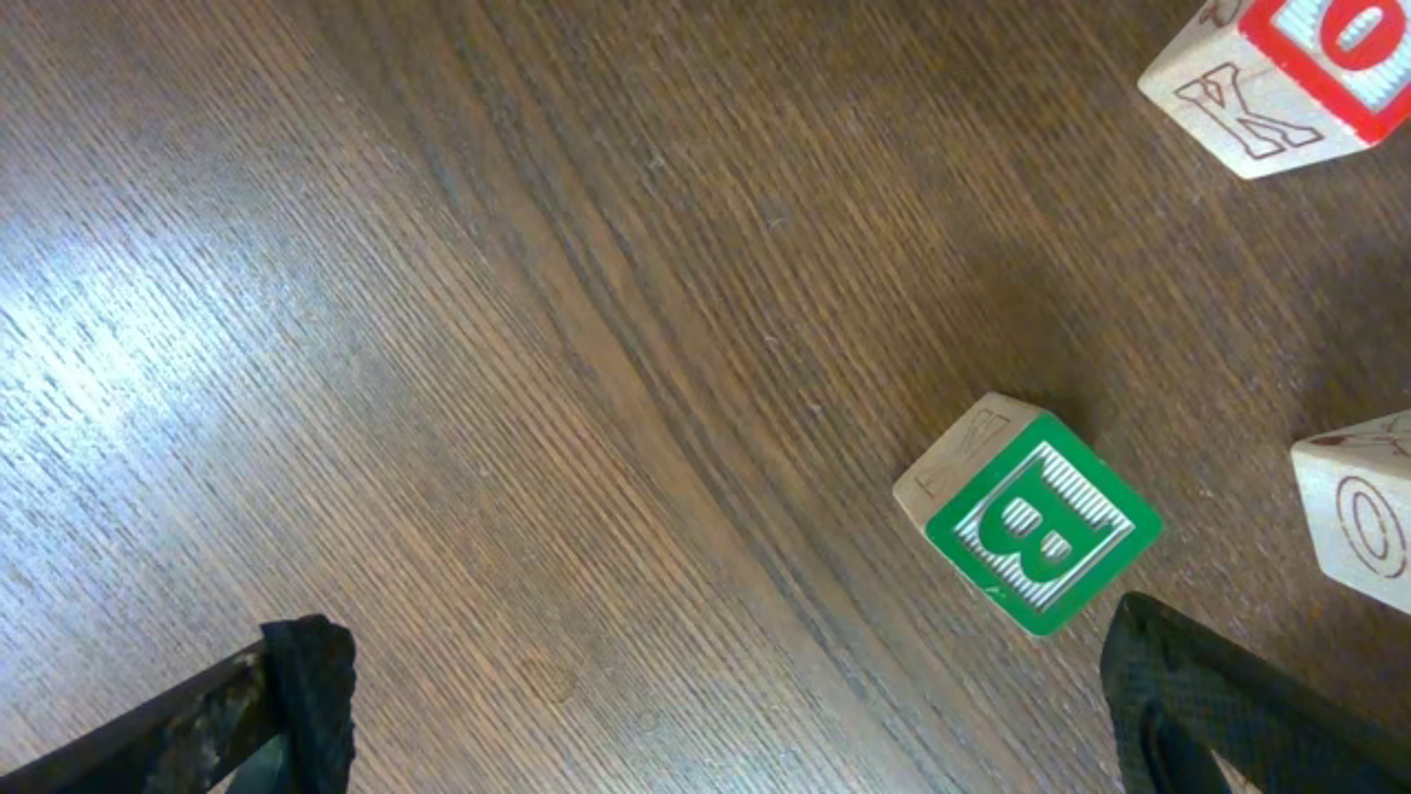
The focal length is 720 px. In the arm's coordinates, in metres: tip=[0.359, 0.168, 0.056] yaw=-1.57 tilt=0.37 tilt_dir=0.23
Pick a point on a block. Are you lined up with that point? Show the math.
Block: at (1282, 76)
Spot straight below the gripper: (728, 522)
Offset right in the picture ≈ 0.090 m
Offset up in the picture ≈ 0.085 m
Picture right, in the arm's axes = (cos(yaw), sin(yaw)) = (cos(-1.57), sin(-1.57)) = (0.001, -1.000)
Picture up, in the arm's axes = (-sin(yaw), cos(yaw)) = (1.000, 0.001)
Move = offset right · picture right + offset up · picture up = 0.090 · (0.001, -1.000) + 0.085 · (1.000, 0.001) = (0.085, -0.090) m
Goal = tip + move = (0.359, 0.168) + (0.085, -0.090) = (0.444, 0.078) m
Length of the move = √(0.085² + (-0.090)²) = 0.124 m
Lined up (within 0.02 m)? 0.124 ≥ 0.02, so no
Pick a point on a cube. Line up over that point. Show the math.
Cube: at (1350, 462)
Spot straight below the gripper: (728, 522)
Offset right in the picture ≈ 0.117 m
Offset up in the picture ≈ 0.019 m
Picture right, in the arm's axes = (cos(yaw), sin(yaw)) = (cos(-1.57), sin(-1.57)) = (0.001, -1.000)
Picture up, in the arm's axes = (-sin(yaw), cos(yaw)) = (1.000, 0.001)
Move = offset right · picture right + offset up · picture up = 0.117 · (0.001, -1.000) + 0.019 · (1.000, 0.001) = (0.019, -0.117) m
Goal = tip + move = (0.359, 0.168) + (0.019, -0.117) = (0.378, 0.051) m
Length of the move = √(0.019² + (-0.117)²) = 0.119 m
Lined up before moving (within 0.02 m)? 0.119 ≥ 0.02, so no
